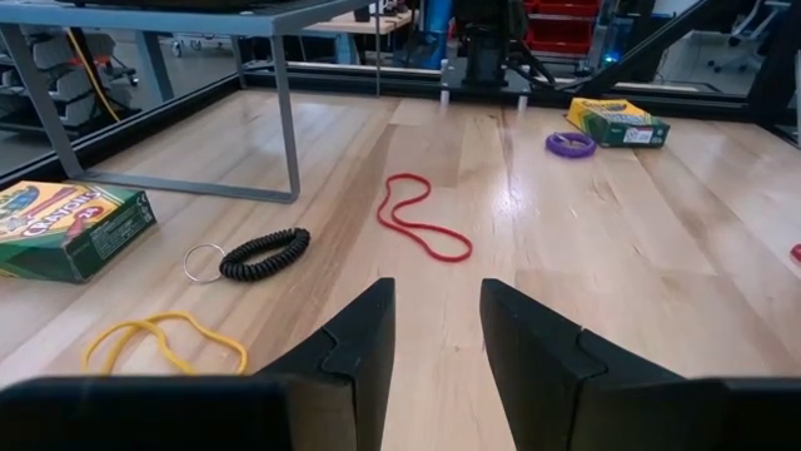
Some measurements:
To bring the black coil within the gripper's grasp, should the gripper travel toward the camera image's right side?
No.
Scanning the image from right to left, would you reach the black coil before or after the gripper?
After.
